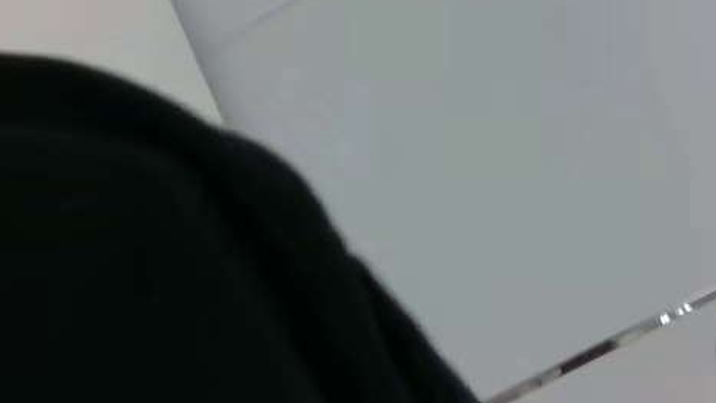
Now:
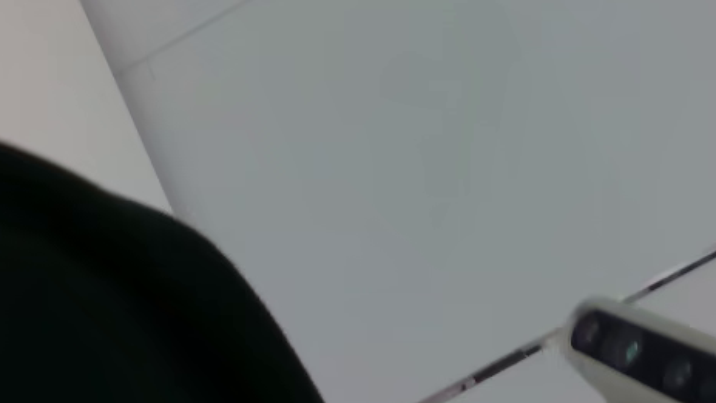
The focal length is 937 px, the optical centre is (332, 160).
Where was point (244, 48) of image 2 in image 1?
[325, 31]
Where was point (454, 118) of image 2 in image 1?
[537, 104]
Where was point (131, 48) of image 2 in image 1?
[214, 30]
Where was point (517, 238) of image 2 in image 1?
[600, 228]
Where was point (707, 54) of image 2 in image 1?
out of view
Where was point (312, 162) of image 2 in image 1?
[390, 146]
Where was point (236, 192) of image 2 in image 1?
[314, 174]
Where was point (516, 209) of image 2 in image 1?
[599, 198]
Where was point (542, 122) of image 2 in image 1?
[629, 110]
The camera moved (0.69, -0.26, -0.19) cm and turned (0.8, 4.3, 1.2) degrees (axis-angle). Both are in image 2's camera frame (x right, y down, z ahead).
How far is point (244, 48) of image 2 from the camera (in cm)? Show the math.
In image 1: (325, 31)
Lens distortion: small
With the camera's turn undone = (325, 31) rotated by (-0.8, -4.3, -1.2) degrees = (252, 45)
Parallax in x = 252 - 244 = 8 px, too small to triangulate
Depth by eye ≈ 81.9 cm
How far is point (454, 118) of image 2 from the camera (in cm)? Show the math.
In image 1: (537, 104)
Lens distortion: small
With the camera's turn undone = (537, 104) rotated by (-0.8, -4.3, -1.2) degrees = (463, 114)
Parallax in x = 463 - 454 = 9 px, too small to triangulate
Depth by eye ≈ 76.1 cm
